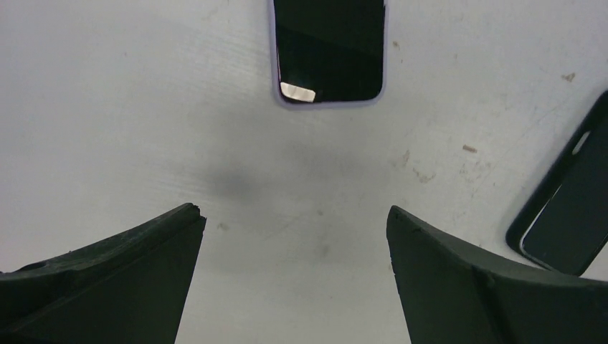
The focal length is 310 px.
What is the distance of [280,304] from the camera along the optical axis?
0.247 meters

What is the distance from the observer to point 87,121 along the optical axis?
0.201 meters

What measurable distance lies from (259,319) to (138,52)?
0.698 feet

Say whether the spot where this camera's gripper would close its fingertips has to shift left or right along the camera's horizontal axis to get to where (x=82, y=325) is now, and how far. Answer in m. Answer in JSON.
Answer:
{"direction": "left", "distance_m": 0.046}

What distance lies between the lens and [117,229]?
8.62 inches

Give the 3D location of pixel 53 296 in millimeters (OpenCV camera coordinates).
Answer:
(-51, 25, 62)

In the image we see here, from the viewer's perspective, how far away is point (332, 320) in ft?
0.837

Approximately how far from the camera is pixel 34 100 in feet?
0.639

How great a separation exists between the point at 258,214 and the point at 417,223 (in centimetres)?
13.7

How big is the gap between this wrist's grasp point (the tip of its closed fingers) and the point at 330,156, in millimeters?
85

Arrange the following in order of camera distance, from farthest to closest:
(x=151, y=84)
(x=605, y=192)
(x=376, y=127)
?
(x=605, y=192) → (x=376, y=127) → (x=151, y=84)

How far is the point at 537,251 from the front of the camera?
9.76 inches

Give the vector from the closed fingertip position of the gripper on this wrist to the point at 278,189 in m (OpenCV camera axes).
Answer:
(-0.012, -0.007, 0.076)

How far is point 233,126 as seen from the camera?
212 millimetres

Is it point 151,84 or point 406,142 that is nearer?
point 151,84

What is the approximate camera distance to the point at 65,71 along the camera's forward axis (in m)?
0.193

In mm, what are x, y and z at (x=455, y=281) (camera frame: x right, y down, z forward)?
(39, 27, 79)

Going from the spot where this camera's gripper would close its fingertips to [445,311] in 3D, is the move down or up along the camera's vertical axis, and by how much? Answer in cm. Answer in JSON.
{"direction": "down", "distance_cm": 2.1}

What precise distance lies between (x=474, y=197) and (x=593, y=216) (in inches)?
3.92

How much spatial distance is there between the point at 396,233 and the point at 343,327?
0.163 m

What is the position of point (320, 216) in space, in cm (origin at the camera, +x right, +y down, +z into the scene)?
(1.3, 3.1, 23.3)

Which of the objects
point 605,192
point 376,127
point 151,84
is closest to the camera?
point 151,84

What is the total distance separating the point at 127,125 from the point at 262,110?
89 millimetres

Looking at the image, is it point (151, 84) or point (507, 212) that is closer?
point (151, 84)

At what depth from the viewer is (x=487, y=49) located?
22.0 cm

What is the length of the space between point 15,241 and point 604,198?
1.454 ft

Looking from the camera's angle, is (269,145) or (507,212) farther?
(507,212)
